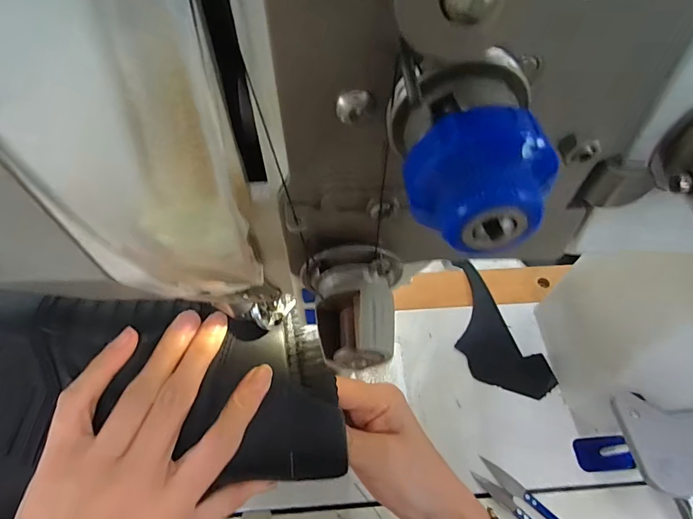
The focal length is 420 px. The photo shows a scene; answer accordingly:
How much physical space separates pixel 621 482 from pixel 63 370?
0.43 metres

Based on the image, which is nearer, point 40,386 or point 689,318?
point 40,386

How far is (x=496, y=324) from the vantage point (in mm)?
453

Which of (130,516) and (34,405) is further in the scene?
(34,405)

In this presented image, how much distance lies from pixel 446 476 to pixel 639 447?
5.96 inches

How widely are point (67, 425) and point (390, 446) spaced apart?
0.533ft

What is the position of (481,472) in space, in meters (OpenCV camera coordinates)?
(0.121, 0.191, 0.372)

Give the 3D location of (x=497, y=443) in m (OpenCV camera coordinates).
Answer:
(0.141, 0.173, 0.389)

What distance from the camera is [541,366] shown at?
0.43 metres

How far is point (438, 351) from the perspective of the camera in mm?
434

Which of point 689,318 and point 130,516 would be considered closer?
point 130,516

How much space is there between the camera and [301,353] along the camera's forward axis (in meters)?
0.24

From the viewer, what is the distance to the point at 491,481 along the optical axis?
36.8 cm

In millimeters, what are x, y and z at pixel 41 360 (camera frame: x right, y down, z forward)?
(-149, 49, 204)

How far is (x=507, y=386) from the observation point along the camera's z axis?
418 millimetres

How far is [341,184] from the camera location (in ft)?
0.52

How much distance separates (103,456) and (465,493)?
20.8 centimetres

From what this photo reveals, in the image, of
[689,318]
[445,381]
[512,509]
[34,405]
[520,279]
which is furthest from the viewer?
[520,279]

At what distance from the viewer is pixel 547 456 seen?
0.38 metres

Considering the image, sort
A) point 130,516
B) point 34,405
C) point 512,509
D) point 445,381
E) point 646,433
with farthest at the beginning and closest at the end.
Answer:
point 445,381
point 512,509
point 646,433
point 34,405
point 130,516

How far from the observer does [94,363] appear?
0.20m

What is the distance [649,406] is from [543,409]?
106 millimetres
